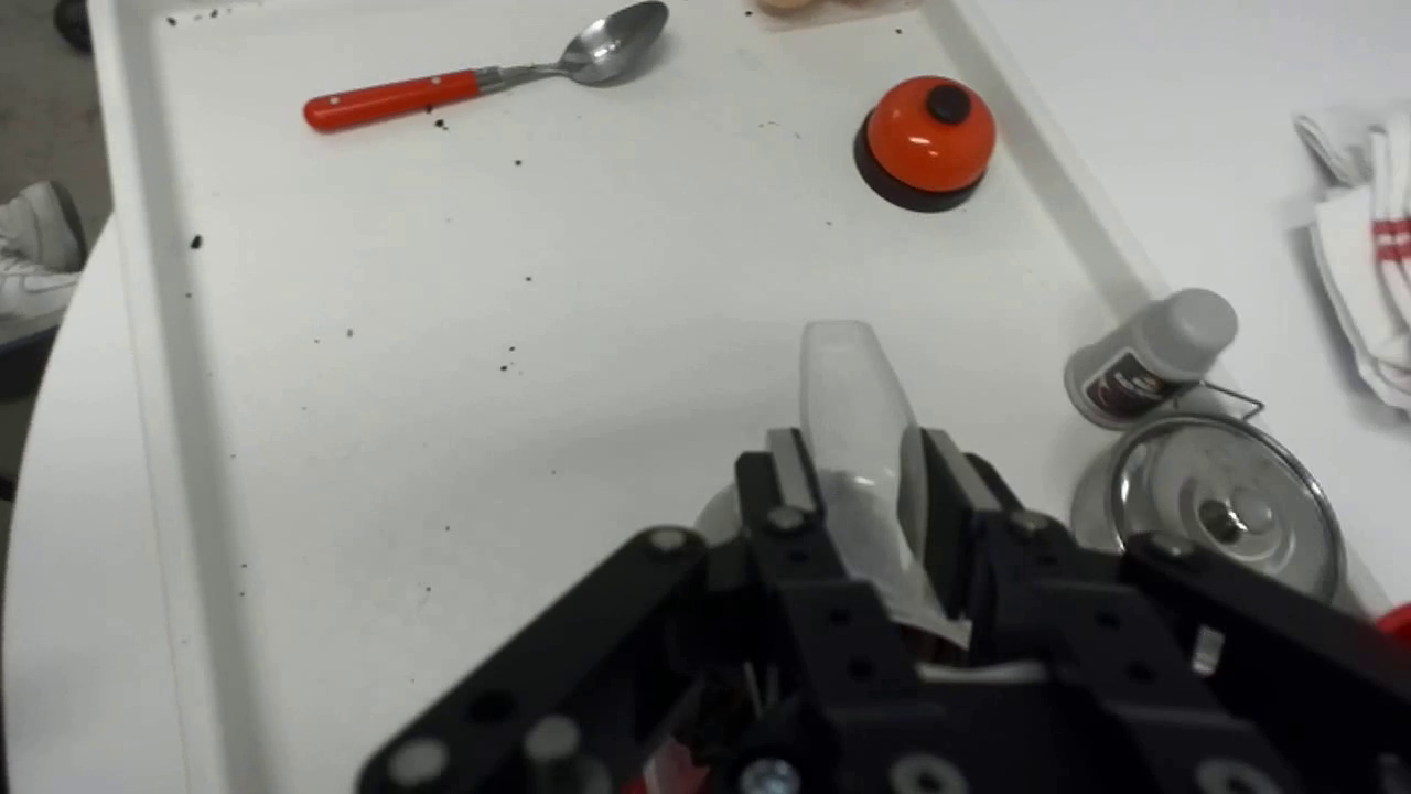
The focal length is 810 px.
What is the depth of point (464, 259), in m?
0.387
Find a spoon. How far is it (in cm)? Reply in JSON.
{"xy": [610, 45], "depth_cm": 42.5}
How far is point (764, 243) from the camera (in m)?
0.406
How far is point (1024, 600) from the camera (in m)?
0.103
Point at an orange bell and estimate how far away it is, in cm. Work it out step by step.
Position in the image: (923, 145)
Edges: (872, 113), (984, 175)
Span in the image = √((984 - 872)² + (175 - 113)²) = 128 px
Physical span ≈ 6.5 cm
Depth = focal length · physical span / span in the image = 810 · 6.5 / 128 = 41.1 cm
